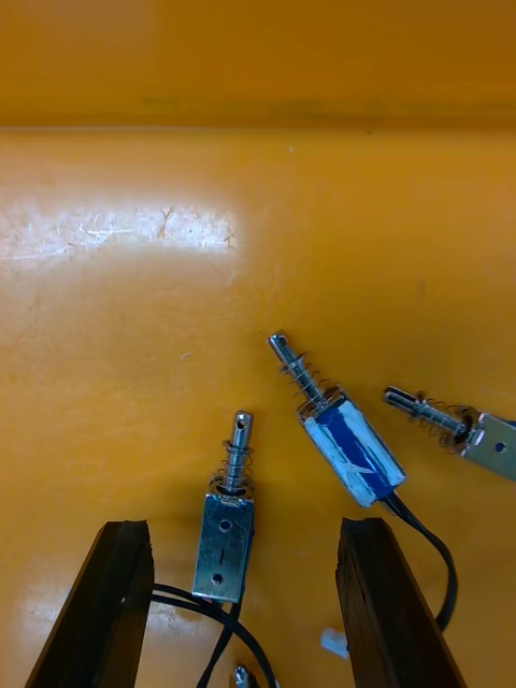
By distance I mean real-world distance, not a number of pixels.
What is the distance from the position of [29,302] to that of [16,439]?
42 millimetres

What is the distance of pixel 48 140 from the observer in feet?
0.402

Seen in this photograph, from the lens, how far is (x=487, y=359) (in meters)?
0.124

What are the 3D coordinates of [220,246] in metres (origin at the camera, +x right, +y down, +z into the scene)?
(-0.008, -0.025, 0.124)

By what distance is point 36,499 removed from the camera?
131mm

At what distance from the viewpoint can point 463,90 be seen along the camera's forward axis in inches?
4.39

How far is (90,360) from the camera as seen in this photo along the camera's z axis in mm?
127

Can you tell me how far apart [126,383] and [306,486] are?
0.063m

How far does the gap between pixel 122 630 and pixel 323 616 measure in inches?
3.13

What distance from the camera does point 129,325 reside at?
0.414 feet

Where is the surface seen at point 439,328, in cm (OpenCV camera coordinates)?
(5.6, -0.2, 12.4)

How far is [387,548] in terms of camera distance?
88 millimetres

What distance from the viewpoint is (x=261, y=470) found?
129mm

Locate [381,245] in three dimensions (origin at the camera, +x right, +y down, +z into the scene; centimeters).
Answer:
(3.9, -2.6, 12.3)

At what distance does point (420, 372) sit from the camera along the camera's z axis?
0.125m

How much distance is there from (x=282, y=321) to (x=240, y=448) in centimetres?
3.9

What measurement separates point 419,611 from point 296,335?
0.072 meters

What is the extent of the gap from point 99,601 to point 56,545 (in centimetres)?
6.6
